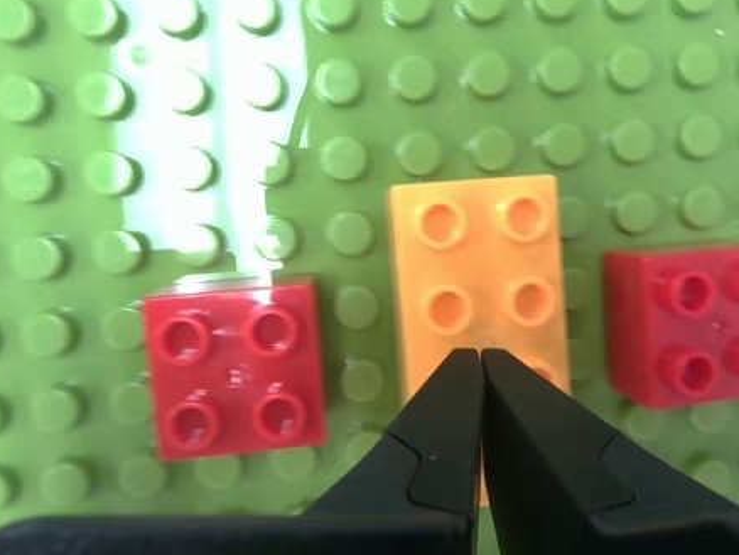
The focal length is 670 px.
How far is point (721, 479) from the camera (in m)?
0.167
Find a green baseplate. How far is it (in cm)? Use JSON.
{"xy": [46, 107], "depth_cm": 14.3}
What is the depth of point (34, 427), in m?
0.149
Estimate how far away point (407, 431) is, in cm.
7.4
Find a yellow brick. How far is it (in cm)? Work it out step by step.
Location: (474, 267)
Edge pixels: (396, 293), (563, 282)
Size in the image = √((563 − 396)² + (293 − 282)²) = 167 px
Actual size ≈ 3.3 cm
Distance = focal length × actual size / size in the image = 670 × 3.3 / 167 = 13.2 cm
